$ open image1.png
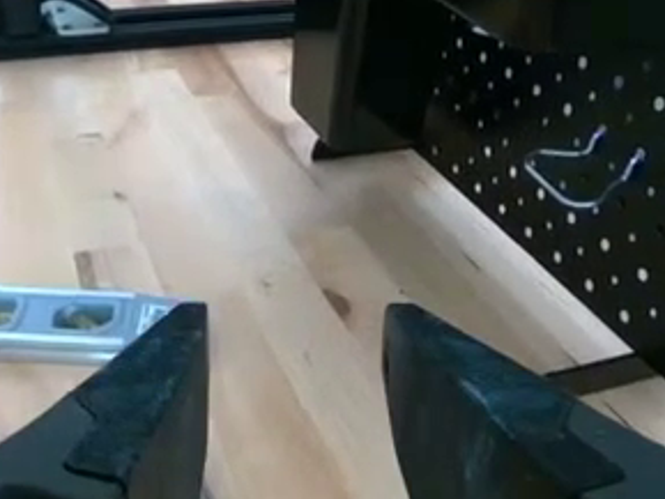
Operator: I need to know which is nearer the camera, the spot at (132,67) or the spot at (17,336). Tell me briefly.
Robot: the spot at (17,336)
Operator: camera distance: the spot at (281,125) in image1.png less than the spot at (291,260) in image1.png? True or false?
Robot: False
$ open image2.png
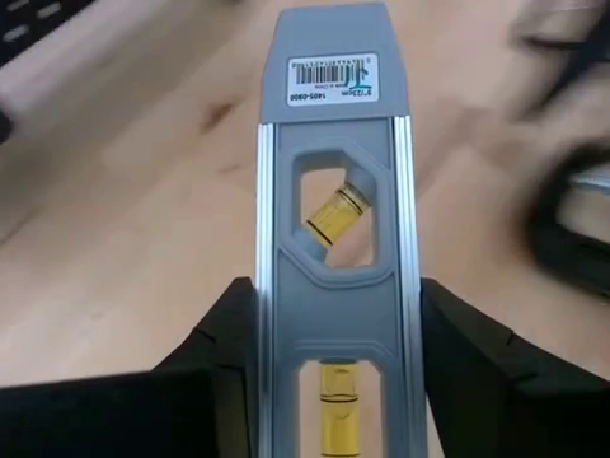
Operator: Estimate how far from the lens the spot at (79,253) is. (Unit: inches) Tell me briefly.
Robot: The spot at (79,253) sits about 9.5 inches away.
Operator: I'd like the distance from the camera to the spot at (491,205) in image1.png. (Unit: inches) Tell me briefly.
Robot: The depth is 18.9 inches.
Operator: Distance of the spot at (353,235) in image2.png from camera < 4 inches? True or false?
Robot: False
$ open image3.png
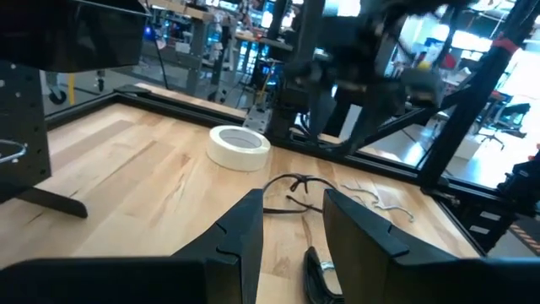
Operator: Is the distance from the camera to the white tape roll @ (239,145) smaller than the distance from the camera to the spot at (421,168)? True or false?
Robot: True
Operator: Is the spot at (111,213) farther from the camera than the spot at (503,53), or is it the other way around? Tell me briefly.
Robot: The spot at (503,53) is further away.
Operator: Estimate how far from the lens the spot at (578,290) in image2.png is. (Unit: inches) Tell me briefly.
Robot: Roughly 8.7 inches from the viewpoint.
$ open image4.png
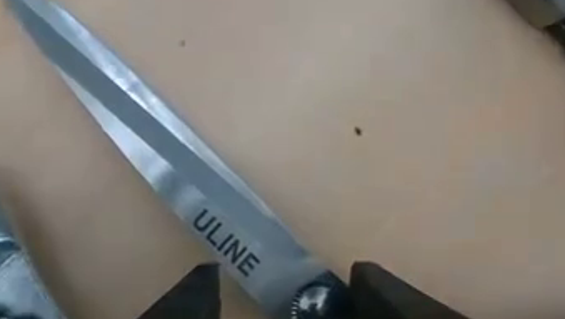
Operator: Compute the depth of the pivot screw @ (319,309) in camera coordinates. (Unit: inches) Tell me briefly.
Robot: Close to 4.3 inches.
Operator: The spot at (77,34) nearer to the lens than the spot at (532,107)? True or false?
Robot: True
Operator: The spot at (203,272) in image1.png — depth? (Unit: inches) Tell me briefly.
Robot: It's 17.0 inches away.
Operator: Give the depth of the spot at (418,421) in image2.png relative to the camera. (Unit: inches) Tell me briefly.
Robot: Somewhere near 3.5 inches.
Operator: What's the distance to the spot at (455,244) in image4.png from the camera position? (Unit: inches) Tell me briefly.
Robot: Around 4.9 inches.
